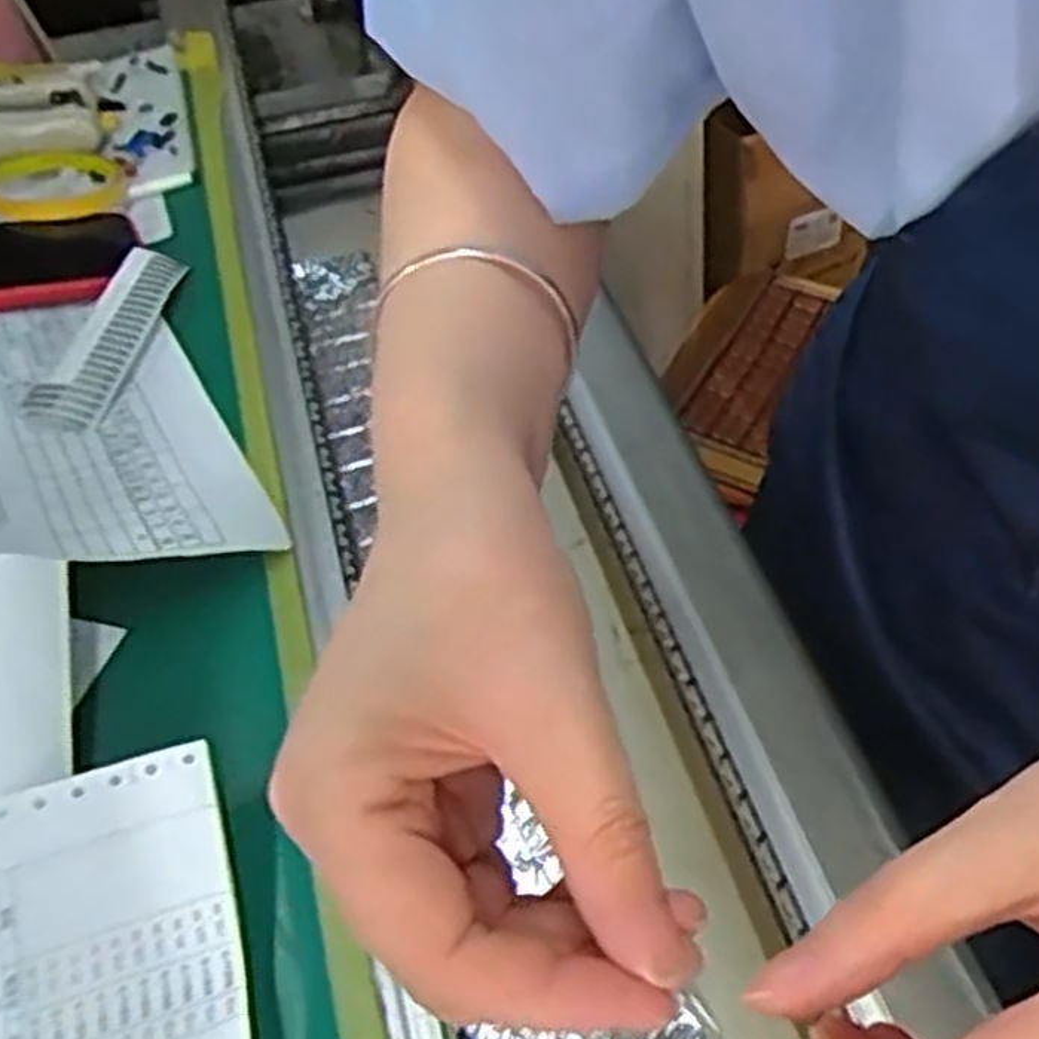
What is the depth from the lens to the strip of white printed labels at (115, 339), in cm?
59.4
